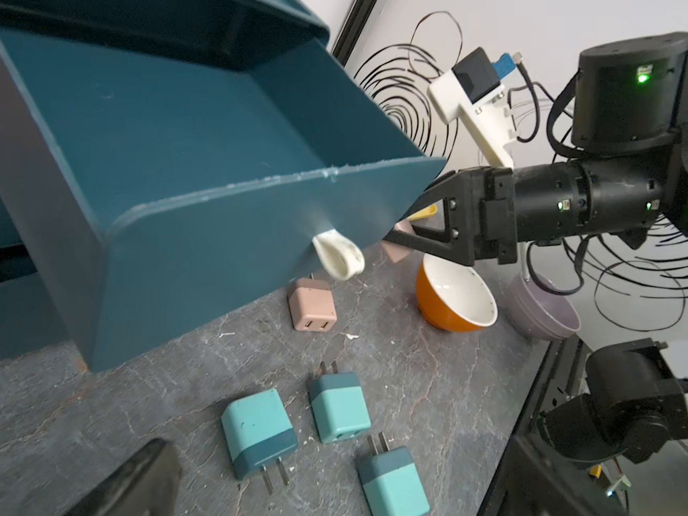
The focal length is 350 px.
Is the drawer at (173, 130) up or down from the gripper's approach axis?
up
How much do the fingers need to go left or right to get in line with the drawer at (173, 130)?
left: 9.4 cm
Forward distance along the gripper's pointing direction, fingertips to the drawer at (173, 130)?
14.5 cm
